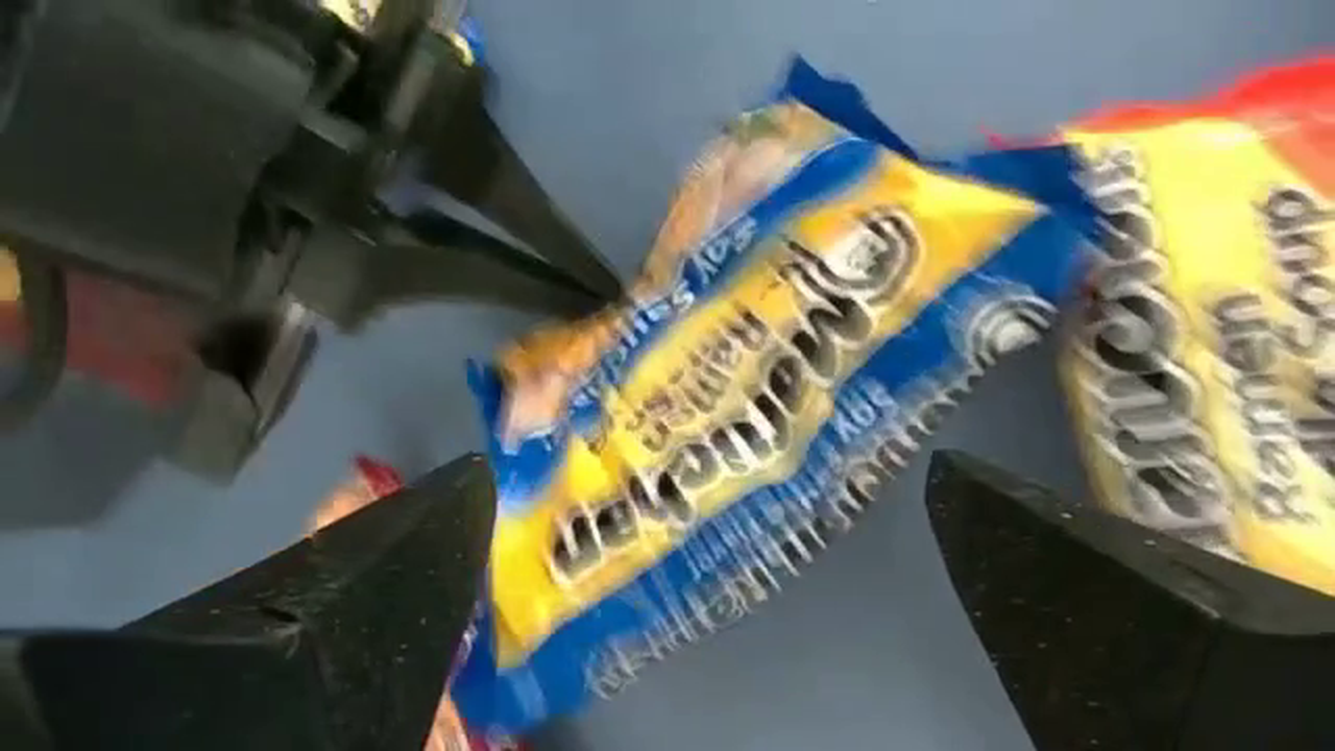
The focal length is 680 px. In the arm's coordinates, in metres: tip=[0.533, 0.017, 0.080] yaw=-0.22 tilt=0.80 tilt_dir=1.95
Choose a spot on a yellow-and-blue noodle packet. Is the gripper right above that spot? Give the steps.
Yellow-and-blue noodle packet: pixel (706, 418)
Where the gripper would land: (792, 498)
Offset right in the image ≈ -0.018 m
Offset up in the image ≈ 0.018 m
Image right, in the arm's axes = (cos(yaw), sin(yaw)) = (cos(-0.22), sin(-0.22)) = (0.976, -0.218)
Image up, in the arm's axes = (-sin(yaw), cos(yaw)) = (0.218, 0.976)
Move = offset right · image right + offset up · image up = -0.018 · (0.976, -0.218) + 0.018 · (0.218, 0.976) = (-0.014, 0.021) m
New position = tip + move = (0.533, 0.017) + (-0.014, 0.021) = (0.519, 0.038) m
Distance to move = √((-0.014)² + 0.021²) = 0.025 m
Lined up (within 0.02 m)? 0.025 ≥ 0.02, so no
